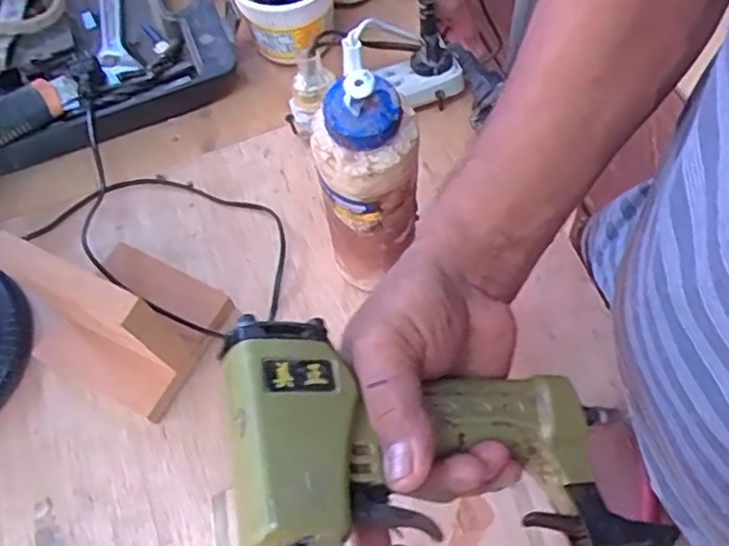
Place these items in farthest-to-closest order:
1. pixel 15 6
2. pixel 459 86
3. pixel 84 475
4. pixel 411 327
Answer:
1. pixel 15 6
2. pixel 459 86
3. pixel 84 475
4. pixel 411 327

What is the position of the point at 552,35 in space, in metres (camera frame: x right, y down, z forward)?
(0.091, -0.115, 0.323)

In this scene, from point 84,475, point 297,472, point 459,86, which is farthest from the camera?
point 459,86

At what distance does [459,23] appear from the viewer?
2.314 feet

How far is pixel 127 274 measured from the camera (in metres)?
0.52

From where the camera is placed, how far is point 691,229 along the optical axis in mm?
248

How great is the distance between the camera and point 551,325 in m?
0.51

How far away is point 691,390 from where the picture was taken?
10.30 inches

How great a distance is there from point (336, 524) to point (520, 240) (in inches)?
6.38

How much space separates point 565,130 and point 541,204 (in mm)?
37

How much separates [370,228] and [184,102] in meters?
0.27

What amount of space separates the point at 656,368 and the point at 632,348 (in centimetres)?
3.0

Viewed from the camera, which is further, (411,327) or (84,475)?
(84,475)

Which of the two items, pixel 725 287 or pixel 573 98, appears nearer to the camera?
pixel 725 287

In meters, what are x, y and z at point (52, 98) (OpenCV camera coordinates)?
(-0.264, -0.148, 0.582)

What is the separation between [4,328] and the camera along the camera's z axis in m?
0.52

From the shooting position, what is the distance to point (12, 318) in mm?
520

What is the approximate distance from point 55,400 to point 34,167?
214 mm

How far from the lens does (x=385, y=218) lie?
0.41 metres

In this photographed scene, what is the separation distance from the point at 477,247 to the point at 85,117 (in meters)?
0.41

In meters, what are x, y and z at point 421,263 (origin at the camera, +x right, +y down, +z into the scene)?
(0.027, -0.005, 0.317)

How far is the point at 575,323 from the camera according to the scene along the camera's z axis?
506 mm
